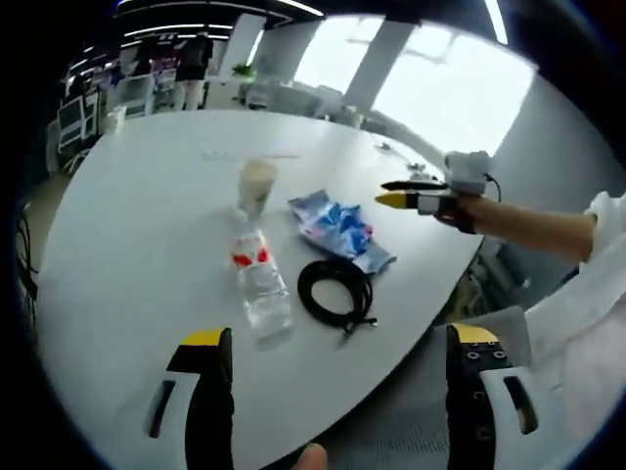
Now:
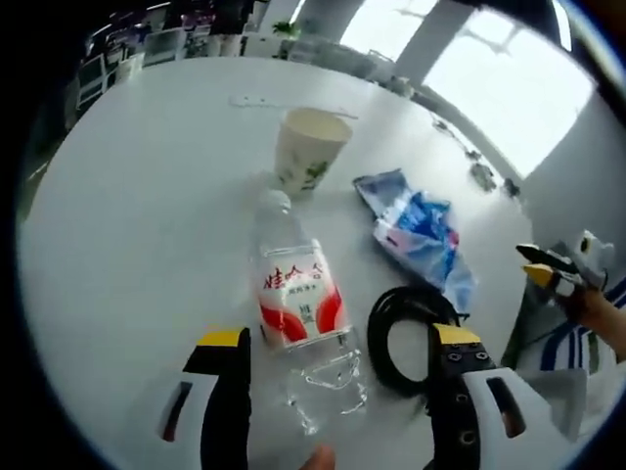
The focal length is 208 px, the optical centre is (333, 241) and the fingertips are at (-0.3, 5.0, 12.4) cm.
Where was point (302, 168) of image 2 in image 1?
[252, 198]
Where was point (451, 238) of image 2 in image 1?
[364, 230]
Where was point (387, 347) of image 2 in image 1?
[311, 293]
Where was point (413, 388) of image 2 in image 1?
[334, 318]
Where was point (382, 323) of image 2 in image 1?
[307, 279]
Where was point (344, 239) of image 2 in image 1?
[283, 237]
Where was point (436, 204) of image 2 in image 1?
[349, 208]
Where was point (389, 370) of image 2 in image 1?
[314, 305]
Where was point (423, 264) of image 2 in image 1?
[333, 245]
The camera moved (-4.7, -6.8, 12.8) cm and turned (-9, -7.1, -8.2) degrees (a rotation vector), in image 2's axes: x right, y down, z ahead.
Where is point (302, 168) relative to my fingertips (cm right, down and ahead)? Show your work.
Same point in image 1: (252, 198)
Lens distortion: too large to triangulate
Depth by eye ≈ 18.2 cm
Right of the camera ≈ -2.8 cm
Down from the camera ≈ -6.7 cm
From the fingertips = (right, down, depth) − fingertips = (-2.8, -6.7, 18.2) − (-0.3, 5.0, 12.4) = (-2.5, -11.7, 5.8) cm
Would closing now pinch that exact spot? no
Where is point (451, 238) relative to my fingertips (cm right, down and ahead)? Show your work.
Same point in image 1: (364, 230)
Lens distortion: too large to triangulate
Depth by eye ≈ 26.3 cm
Right of the camera ≈ 16.8 cm
Down from the camera ≈ -0.5 cm
From the fingertips = (right, down, depth) − fingertips = (16.8, -0.5, 26.3) − (-0.3, 5.0, 12.4) = (17.1, -5.5, 13.9) cm
Would closing now pinch that exact spot? no
